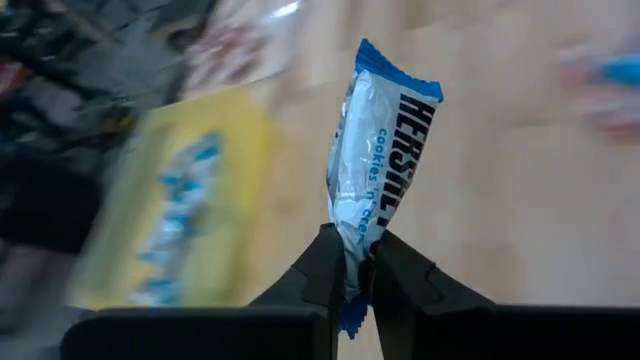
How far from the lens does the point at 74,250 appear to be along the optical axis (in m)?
2.178

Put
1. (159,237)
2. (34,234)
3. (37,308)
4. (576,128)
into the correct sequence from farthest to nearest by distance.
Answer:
(37,308), (34,234), (159,237), (576,128)

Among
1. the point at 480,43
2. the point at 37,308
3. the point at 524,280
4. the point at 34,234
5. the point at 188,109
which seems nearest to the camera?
the point at 524,280

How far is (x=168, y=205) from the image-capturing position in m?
0.420

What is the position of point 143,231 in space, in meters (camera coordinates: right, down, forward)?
(-0.242, 0.065, 0.435)

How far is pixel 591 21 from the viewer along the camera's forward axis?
25.7cm

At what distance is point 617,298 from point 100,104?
392.8 cm

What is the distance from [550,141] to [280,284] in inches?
9.86

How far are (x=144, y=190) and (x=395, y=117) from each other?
436 mm

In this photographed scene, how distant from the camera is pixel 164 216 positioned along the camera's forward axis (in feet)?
1.352

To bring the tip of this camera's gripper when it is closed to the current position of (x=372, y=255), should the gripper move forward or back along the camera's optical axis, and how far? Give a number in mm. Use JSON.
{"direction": "back", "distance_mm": 18}

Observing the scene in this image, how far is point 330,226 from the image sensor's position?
0.106m

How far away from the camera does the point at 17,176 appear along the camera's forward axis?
2001mm

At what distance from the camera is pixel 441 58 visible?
0.317m

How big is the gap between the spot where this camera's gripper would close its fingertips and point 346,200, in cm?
2.1

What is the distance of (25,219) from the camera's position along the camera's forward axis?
190.3cm

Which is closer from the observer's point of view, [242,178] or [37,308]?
[242,178]

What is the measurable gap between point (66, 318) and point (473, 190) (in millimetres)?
2620

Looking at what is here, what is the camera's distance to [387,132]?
9.1 cm

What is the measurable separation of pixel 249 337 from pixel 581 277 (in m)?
0.235

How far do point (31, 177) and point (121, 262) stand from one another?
2.343 metres

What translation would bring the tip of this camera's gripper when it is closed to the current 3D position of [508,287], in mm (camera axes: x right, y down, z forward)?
(113, 50, 103)

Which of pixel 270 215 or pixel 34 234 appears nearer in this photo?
pixel 270 215

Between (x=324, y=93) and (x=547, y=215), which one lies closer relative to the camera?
(x=547, y=215)

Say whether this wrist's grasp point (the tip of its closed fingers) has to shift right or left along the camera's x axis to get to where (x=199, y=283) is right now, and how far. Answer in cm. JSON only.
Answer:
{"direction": "left", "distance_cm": 12.1}

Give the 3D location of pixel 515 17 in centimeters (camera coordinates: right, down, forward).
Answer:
(17.7, -15.2, 29.4)

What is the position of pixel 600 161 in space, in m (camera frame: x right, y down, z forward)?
(0.187, -0.015, 0.215)
